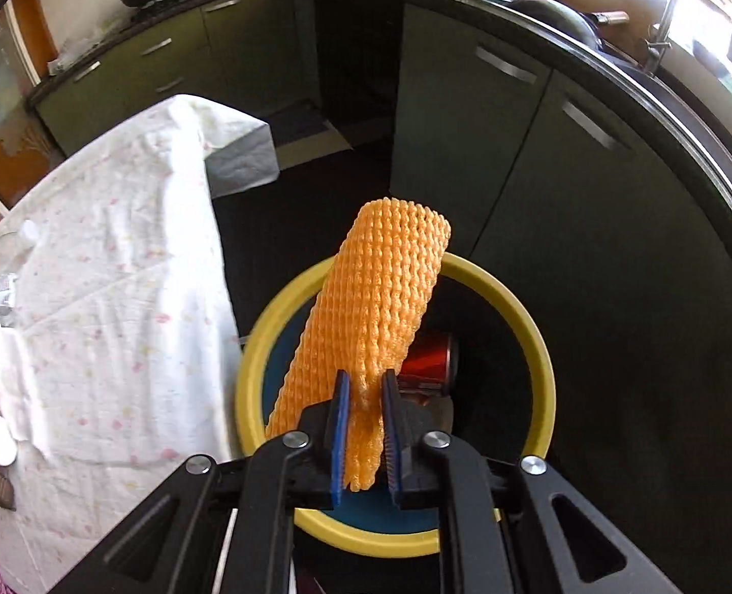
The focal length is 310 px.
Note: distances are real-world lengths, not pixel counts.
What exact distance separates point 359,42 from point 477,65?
489 mm

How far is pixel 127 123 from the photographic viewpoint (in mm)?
251

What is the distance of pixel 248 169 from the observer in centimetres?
44.9

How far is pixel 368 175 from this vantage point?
116.6 centimetres

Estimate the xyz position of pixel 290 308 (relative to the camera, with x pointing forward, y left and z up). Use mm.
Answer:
(232, 57, -9)

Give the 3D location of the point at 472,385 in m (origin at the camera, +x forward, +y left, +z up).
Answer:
(0.297, -0.108, -0.089)

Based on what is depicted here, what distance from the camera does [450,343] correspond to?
0.275 m

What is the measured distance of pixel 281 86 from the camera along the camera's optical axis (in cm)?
126.9

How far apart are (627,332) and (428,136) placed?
604 mm

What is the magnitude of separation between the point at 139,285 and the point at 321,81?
131.7cm

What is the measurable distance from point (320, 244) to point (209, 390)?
886mm

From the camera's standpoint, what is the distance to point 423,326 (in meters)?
0.294

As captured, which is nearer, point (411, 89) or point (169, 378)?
point (169, 378)

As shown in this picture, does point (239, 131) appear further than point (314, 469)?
Yes

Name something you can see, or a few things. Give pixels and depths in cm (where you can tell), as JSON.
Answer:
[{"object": "yellow-rimmed bin", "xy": [544, 377], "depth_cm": 20.2}, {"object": "orange foam net", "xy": [381, 296]}]

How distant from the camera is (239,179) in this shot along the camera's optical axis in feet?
1.485

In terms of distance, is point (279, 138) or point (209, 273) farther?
point (279, 138)

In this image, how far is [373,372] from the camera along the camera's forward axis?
121 mm
